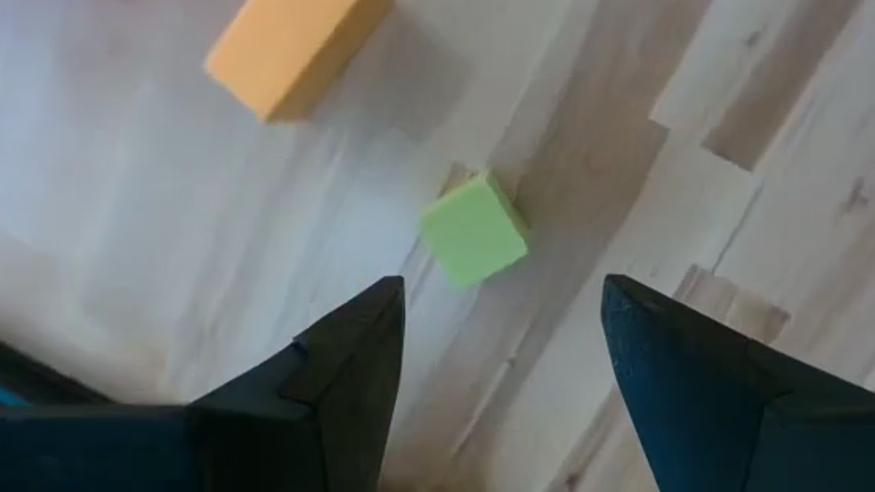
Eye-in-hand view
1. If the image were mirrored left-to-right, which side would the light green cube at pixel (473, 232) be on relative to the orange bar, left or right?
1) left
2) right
1)
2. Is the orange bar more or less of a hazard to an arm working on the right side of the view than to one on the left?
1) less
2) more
1)
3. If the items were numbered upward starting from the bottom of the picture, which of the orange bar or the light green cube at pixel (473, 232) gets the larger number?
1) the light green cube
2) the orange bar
2)
